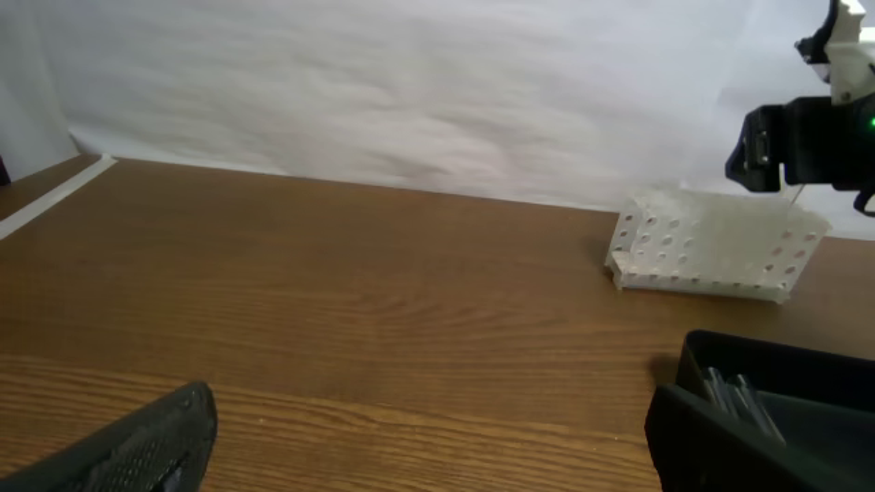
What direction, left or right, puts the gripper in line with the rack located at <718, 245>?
right

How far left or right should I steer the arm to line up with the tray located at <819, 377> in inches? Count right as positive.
11.1

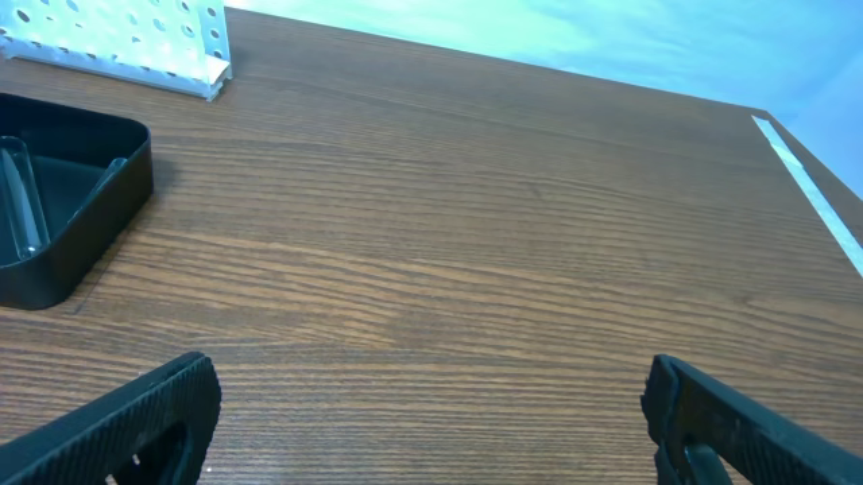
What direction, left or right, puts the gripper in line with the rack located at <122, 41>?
left

